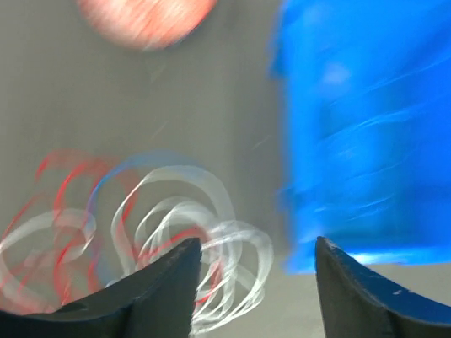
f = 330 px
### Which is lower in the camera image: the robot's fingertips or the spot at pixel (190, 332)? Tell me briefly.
The spot at pixel (190, 332) is lower in the camera image.

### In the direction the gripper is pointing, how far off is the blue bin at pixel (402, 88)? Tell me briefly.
The blue bin is 0.234 m ahead.

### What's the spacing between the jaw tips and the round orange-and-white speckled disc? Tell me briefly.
approx 0.286 m

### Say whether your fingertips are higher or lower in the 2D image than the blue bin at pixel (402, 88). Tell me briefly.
The fingertips are lower in the 2D image.

